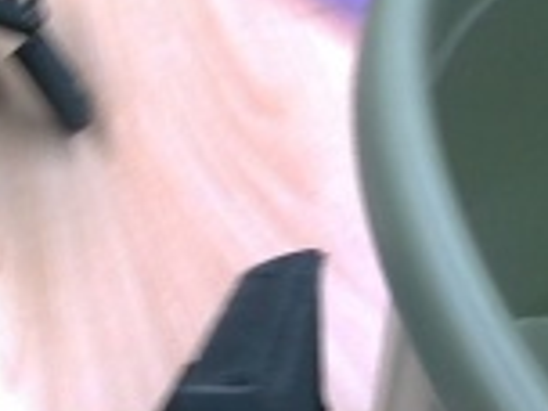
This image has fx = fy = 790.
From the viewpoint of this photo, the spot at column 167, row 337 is 297 millimeters away.
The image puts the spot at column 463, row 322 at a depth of 73 millimeters.
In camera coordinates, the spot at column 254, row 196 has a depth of 340 millimeters.
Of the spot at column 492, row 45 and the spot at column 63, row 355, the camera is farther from the spot at column 63, row 355.
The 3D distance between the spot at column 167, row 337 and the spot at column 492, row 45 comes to 172 millimeters.
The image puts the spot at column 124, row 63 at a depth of 386 millimeters.
